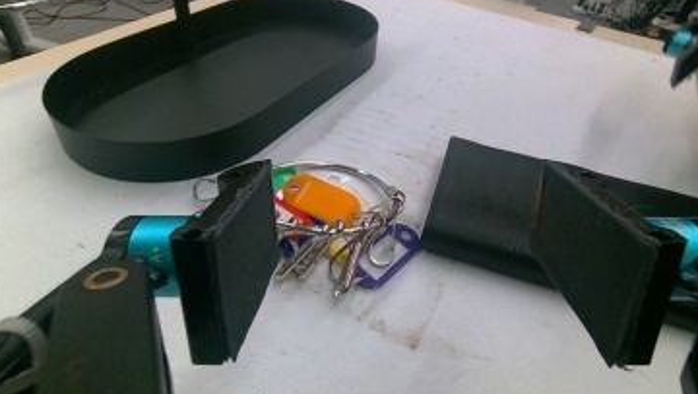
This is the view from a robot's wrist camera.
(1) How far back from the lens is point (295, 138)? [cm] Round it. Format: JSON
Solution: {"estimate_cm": 30}
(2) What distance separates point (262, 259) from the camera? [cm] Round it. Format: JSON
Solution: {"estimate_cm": 10}
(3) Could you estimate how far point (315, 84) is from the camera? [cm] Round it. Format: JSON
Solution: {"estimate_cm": 31}
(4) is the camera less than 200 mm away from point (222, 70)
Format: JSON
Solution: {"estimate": false}
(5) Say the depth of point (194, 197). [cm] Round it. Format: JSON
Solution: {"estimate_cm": 25}
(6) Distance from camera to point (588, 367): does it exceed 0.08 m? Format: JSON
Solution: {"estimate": true}
